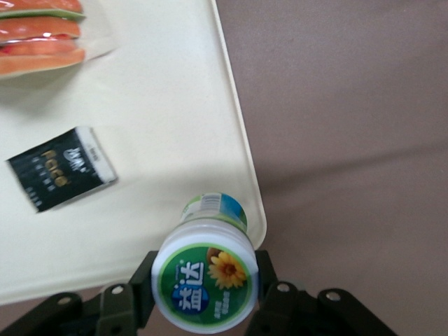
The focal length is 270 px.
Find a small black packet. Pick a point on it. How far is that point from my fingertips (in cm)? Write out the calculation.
Where the fingertips would meet: at (210, 261), depth: about 15.5 cm
Small black packet: at (61, 169), depth: about 22.7 cm
Ahead = object depth - fingertip depth = 22.7 - 15.5 = 7.2 cm
Right of the fingertips: about -13.0 cm
Down from the fingertips: about -5.3 cm
Total distance = sqrt(ahead^2 + right^2 + down^2) = sqrt(7.2^2 + (-13.0)^2 + (-5.3)^2) = 15.8 cm
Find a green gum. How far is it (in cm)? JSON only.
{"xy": [206, 278], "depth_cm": 13.0}
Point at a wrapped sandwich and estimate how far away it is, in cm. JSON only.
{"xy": [43, 33], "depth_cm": 19.8}
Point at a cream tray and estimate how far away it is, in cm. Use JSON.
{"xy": [169, 104], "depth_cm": 23.9}
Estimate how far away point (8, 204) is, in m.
0.268
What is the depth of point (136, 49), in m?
0.231
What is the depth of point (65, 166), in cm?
22.7
